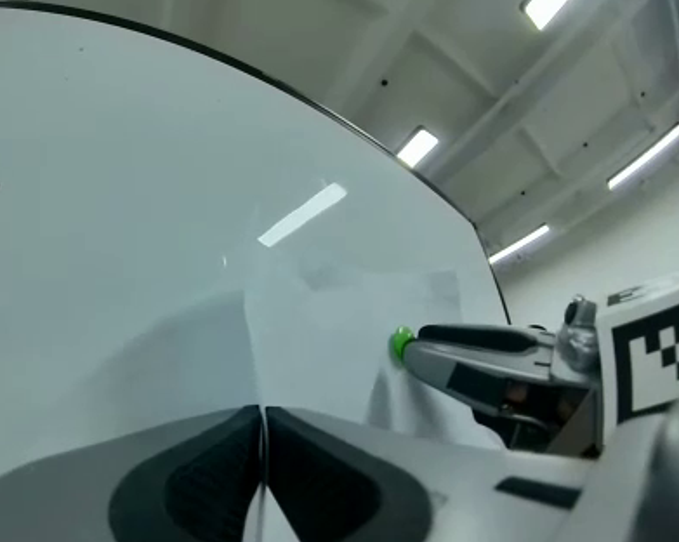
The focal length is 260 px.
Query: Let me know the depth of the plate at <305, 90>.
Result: I can't find the plate in this picture.
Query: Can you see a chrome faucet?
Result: No.
Query: Find the paper and give the pixel.
Result: <315, 339>
